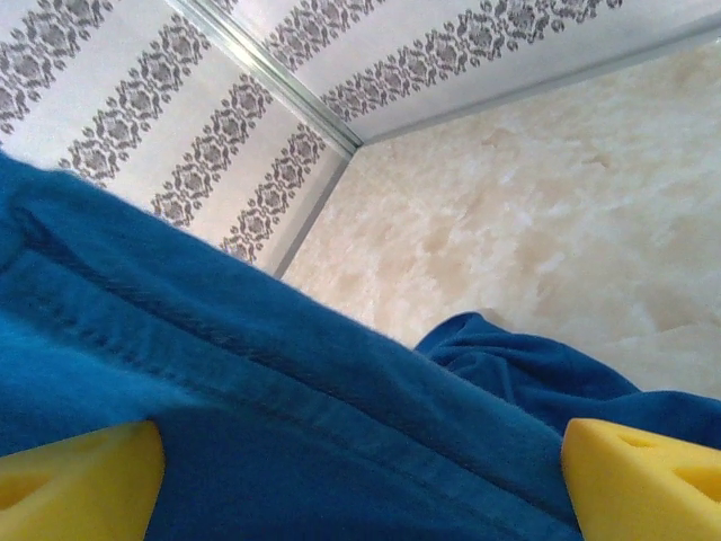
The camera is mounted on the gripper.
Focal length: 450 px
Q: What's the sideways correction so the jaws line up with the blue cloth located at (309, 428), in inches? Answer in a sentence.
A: The lateral offset of the blue cloth located at (309, 428) from the gripper fingertips is 0.4 inches left.
